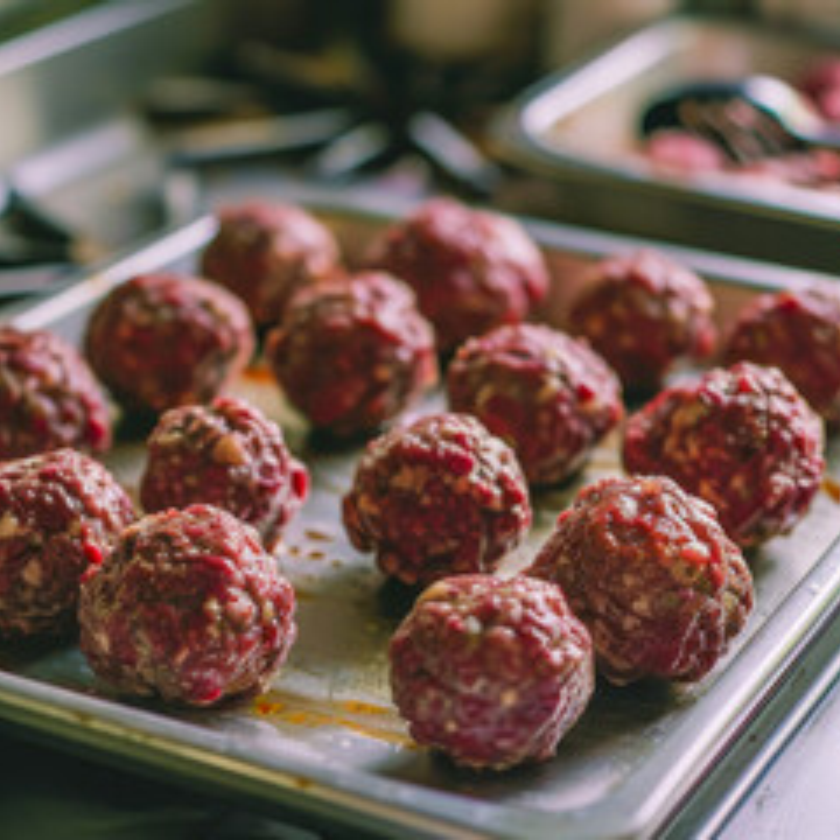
gripper opening for the ground beef meatball at [649, 579] ... 4.5 cm.
range to the ground beef meatball at [649, 579] ... 56.2 cm.
